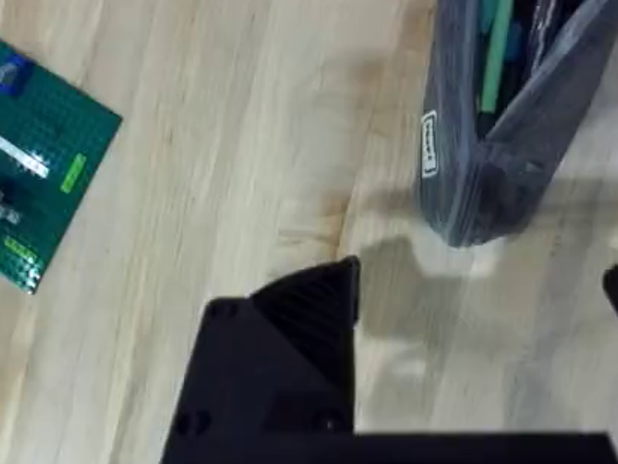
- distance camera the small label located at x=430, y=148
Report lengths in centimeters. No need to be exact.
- 32 cm
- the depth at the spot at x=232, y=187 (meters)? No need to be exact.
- 0.41 m
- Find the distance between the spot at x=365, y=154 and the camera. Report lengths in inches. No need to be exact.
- 15 in
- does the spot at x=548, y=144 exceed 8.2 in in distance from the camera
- yes
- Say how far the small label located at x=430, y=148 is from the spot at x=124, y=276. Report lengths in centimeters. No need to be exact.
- 25 cm
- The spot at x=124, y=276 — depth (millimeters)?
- 434 mm
